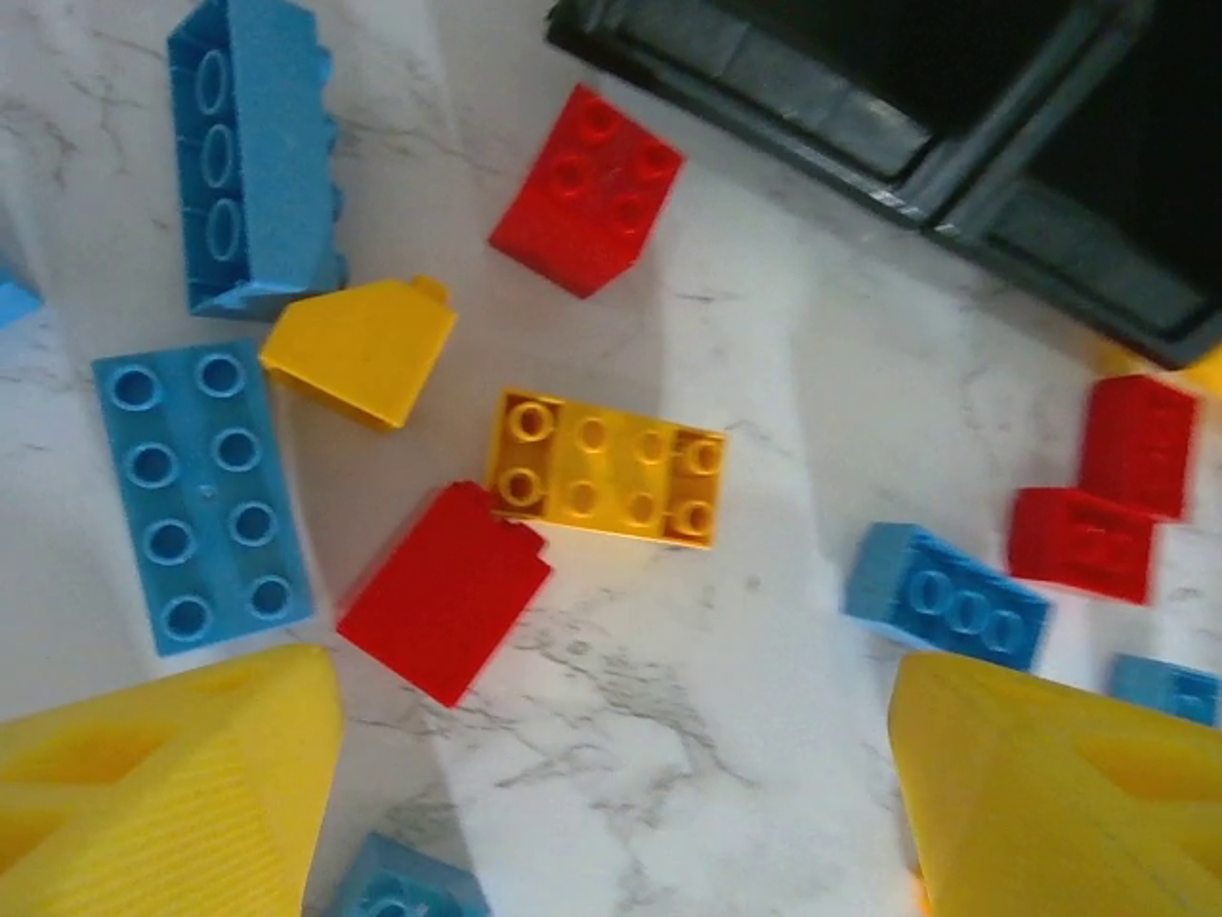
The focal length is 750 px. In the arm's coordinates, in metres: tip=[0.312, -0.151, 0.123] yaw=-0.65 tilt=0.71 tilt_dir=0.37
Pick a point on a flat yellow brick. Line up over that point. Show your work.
Flat yellow brick: at (606, 469)
Going straight down, the gripper lands at: (474, 612)
Gap right in the picture ≈ 0.034 m
Gap up in the picture ≈ 0.033 m
Picture right, in the arm's axes = (cos(yaw), sin(yaw)) = (cos(-0.65), sin(-0.65)) = (0.796, -0.605)
Picture up, in the arm's axes = (-sin(yaw), cos(yaw)) = (0.605, 0.796)
Move = gap right × picture right + gap up × picture up = 0.034 × (0.796, -0.605) + 0.033 × (0.605, 0.796) = (0.047, 0.006) m
Goal = tip + move = (0.312, -0.151) + (0.047, 0.006) = (0.359, -0.145) m
Distance to move = √(0.047² + 0.006²) = 0.047 m
Lined up before moving (within 0.02 m)? 0.047 ≥ 0.02, so no
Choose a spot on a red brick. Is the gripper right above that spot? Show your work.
Red brick: at (445, 589)
Going straight down, the gripper lands at: (474, 612)
Gap right in the picture ≈ -0.006 m
Gap up in the picture ≈ 0.005 m
Picture right, in the arm's axes = (cos(yaw), sin(yaw)) = (cos(-0.65), sin(-0.65)) = (0.796, -0.605)
Picture up, in the arm's axes = (-sin(yaw), cos(yaw)) = (0.605, 0.796)
Move = gap right × picture right + gap up × picture up = -0.006 × (0.796, -0.605) + 0.005 × (0.605, 0.796) = (-0.002, 0.008) m
Goal = tip + move = (0.312, -0.151) + (-0.002, 0.008) = (0.310, -0.143) m
Distance to move = √((-0.002)² + 0.008²) = 0.008 m
Lined up (within 0.02 m)? 0.008 < 0.02, so yes
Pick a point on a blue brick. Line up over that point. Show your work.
Blue brick: at (184, 491)
Going straight down, the gripper lands at: (474, 612)
Gap right in the picture ≈ -0.060 m
Gap up in the picture ≈ 0.026 m
Picture right, in the arm's axes = (cos(yaw), sin(yaw)) = (cos(-0.65), sin(-0.65)) = (0.796, -0.605)
Picture up, in the arm's axes = (-sin(yaw), cos(yaw)) = (0.605, 0.796)
Move = gap right × picture right + gap up × picture up = -0.060 × (0.796, -0.605) + 0.026 × (0.605, 0.796) = (-0.032, 0.057) m
Goal = tip + move = (0.312, -0.151) + (-0.032, 0.057) = (0.280, -0.094) m
Distance to move = √((-0.032)² + 0.057²) = 0.065 m
Lined up before moving (within 0.02 m)? 0.065 ≥ 0.02, so no
